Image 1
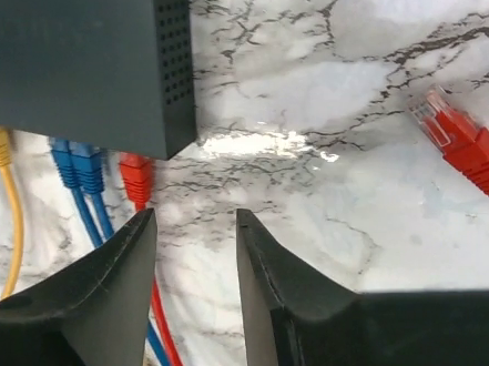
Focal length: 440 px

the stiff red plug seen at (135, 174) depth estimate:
21 cm
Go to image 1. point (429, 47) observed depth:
14 cm
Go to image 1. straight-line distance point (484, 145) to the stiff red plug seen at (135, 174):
14 cm
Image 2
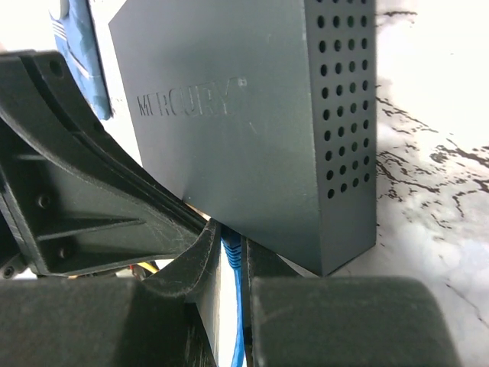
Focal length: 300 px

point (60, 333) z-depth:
3 cm
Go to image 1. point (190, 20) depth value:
17 cm
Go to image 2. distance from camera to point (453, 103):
7 cm
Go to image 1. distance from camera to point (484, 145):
14 cm
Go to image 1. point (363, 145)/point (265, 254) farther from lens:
point (363, 145)
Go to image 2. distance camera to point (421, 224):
8 cm
